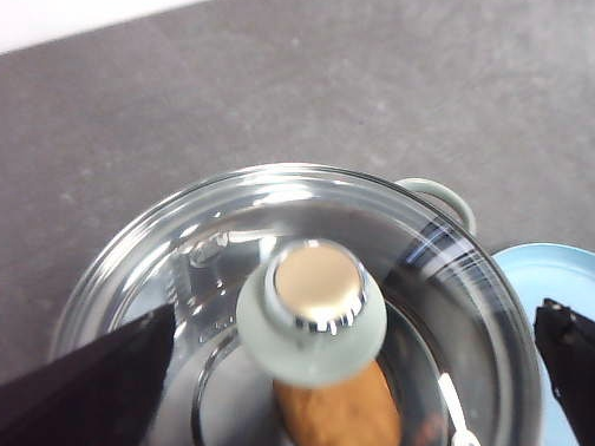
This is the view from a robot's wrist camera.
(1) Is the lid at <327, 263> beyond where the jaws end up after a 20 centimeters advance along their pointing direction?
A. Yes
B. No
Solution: B.
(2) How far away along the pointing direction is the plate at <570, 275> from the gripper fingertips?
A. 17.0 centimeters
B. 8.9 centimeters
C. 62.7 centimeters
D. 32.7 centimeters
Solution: D.
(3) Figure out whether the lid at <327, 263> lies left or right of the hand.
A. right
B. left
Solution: B.
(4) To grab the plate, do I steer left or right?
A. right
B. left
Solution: A.
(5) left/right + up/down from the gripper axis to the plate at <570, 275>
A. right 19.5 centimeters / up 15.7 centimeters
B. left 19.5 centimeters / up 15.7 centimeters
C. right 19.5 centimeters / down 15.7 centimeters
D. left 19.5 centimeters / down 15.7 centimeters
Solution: C.
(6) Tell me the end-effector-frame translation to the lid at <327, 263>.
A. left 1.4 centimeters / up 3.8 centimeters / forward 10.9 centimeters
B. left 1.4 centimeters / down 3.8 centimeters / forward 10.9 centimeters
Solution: B.
